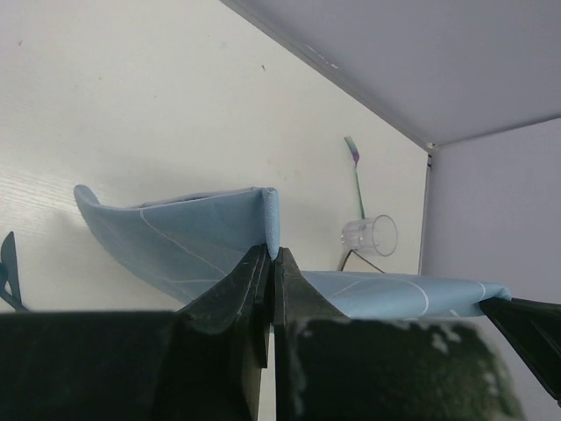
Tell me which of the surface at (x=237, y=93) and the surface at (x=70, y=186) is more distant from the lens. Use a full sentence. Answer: Given the surface at (x=237, y=93) and the surface at (x=70, y=186), the farther one from the lens is the surface at (x=237, y=93).
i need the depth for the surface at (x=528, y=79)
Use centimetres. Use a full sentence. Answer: Seen from the camera, the surface at (x=528, y=79) lies at a depth of 71.4 cm.
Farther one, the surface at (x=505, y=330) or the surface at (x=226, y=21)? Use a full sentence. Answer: As for the surface at (x=505, y=330) and the surface at (x=226, y=21), the farther away is the surface at (x=226, y=21).
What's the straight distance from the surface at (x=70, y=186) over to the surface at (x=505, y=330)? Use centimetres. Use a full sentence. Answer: The actual distance between the surface at (x=70, y=186) and the surface at (x=505, y=330) is close to 50.2 cm.
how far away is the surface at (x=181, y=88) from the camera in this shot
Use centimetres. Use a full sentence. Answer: The distance between the camera and the surface at (x=181, y=88) comes out to 54.4 cm.
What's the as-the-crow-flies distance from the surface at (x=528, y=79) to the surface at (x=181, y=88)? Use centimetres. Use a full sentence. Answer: The vector from the surface at (x=528, y=79) to the surface at (x=181, y=88) has a length of 70.5 cm.
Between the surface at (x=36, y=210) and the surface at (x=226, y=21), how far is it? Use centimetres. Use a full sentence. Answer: The surface at (x=226, y=21) and the surface at (x=36, y=210) are 44.0 cm apart.
